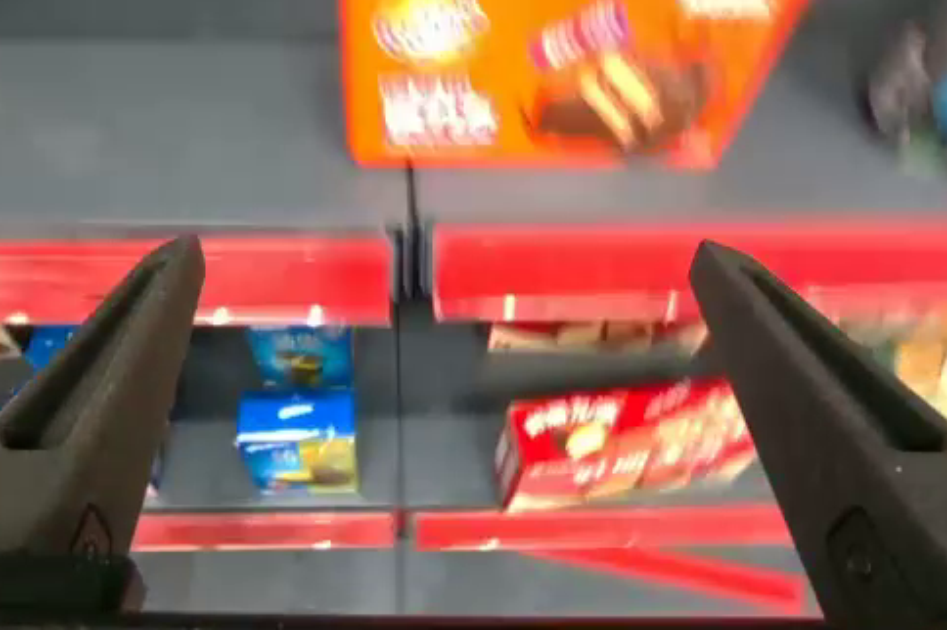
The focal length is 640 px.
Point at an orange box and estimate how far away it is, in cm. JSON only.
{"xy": [558, 44], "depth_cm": 27.9}
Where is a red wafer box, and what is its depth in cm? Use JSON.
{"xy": [597, 445], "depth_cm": 54.8}
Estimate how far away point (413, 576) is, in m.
0.912
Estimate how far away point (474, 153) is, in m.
0.325
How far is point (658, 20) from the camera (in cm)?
26.9
